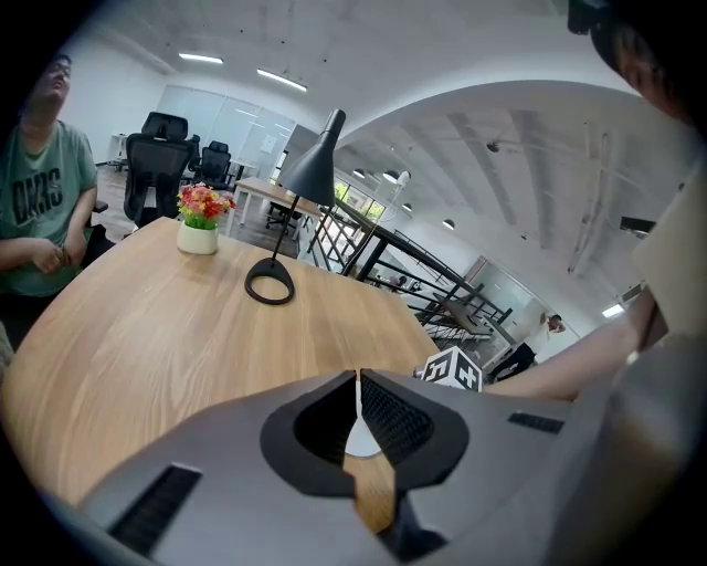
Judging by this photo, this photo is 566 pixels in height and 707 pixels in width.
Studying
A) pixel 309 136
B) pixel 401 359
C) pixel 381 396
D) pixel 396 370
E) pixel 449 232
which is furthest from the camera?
pixel 449 232

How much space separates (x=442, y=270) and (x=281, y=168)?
17.204ft

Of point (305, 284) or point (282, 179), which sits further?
point (305, 284)

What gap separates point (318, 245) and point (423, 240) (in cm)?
536.6

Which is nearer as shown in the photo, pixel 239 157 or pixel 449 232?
pixel 239 157

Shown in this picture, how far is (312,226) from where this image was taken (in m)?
1.869

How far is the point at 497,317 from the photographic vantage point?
4.299 metres

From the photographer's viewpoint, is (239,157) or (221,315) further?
(239,157)

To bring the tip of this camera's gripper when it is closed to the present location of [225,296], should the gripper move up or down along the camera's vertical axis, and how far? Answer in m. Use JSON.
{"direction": "up", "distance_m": 0.028}

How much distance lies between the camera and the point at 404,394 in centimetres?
7.1

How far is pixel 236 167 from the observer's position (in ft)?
10.468

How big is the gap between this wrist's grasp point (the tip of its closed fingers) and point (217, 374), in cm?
27.1

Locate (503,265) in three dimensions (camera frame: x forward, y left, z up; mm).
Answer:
(4619, -5097, 696)

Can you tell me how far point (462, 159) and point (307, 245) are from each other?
12.802 feet

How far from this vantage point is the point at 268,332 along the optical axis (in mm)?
336

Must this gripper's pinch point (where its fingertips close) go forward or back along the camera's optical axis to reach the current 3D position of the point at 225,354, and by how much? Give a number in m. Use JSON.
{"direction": "forward", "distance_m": 0.134}

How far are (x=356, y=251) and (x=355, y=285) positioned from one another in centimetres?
52.4

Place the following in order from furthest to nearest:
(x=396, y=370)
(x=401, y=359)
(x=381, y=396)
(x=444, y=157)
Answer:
(x=444, y=157) > (x=401, y=359) > (x=396, y=370) > (x=381, y=396)

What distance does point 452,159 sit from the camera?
10.089 ft

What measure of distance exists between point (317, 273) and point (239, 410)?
63.3 cm

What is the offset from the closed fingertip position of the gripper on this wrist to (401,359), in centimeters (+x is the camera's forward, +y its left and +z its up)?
(38.7, -14.0, -18.3)

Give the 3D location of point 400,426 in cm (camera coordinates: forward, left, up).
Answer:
(6.5, -2.2, -6.8)

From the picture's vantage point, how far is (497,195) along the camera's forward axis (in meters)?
3.034

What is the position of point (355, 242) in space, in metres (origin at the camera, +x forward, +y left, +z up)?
(1.343, 0.000, 0.357)

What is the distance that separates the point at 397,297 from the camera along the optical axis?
0.924 metres

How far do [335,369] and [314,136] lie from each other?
5.753 meters

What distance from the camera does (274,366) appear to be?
0.283 m
